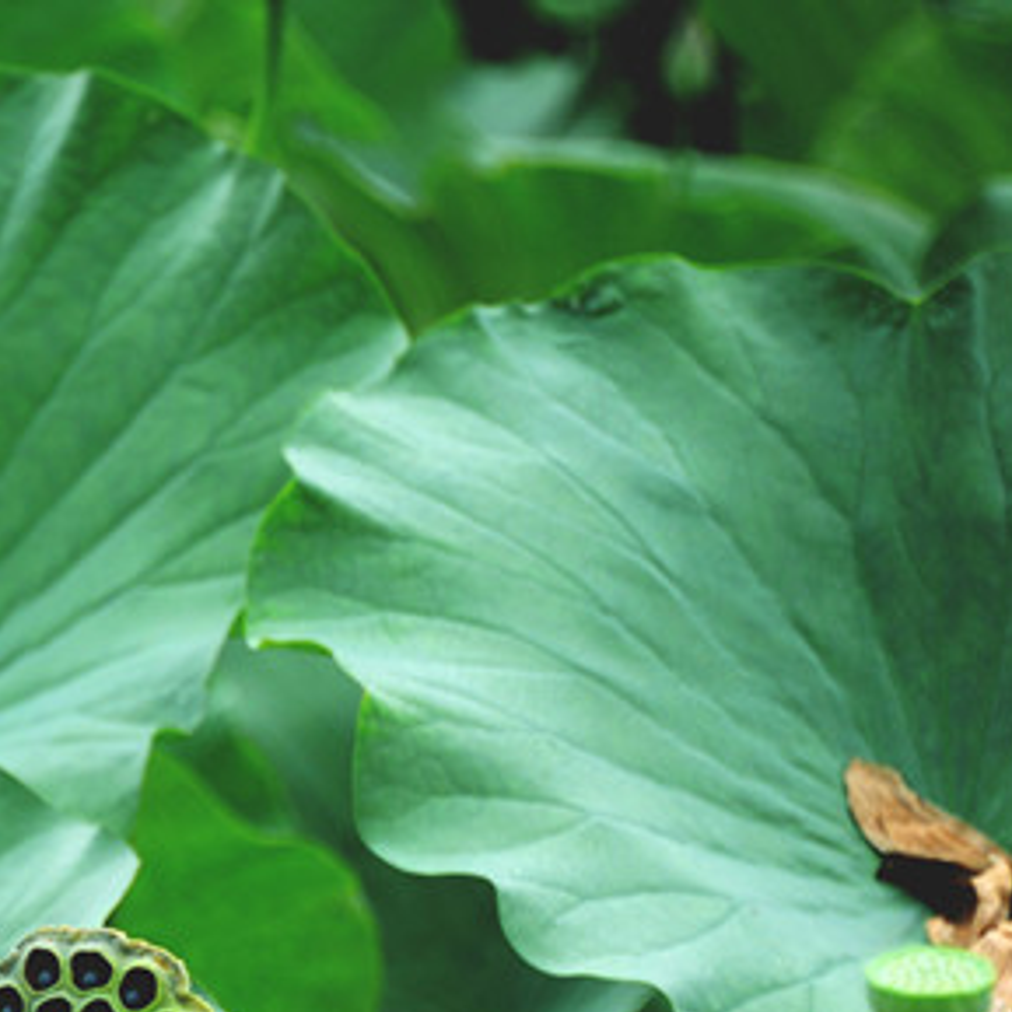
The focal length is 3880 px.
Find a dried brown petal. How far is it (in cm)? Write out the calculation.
Pixel: (922, 845)
Edges: (845, 768), (999, 919)
Span in the image = sqrt((999 - 845)^2 + (919 - 768)^2) = 216 px
Real span ≈ 7.9 cm
Depth = focal length * real span / span in the image = 3880 * 7.9 / 216 = 141.9 cm
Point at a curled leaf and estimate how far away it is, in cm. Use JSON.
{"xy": [999, 898], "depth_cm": 139.9}
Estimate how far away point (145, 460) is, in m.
1.570
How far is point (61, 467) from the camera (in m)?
1.587
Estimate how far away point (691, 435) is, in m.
1.496
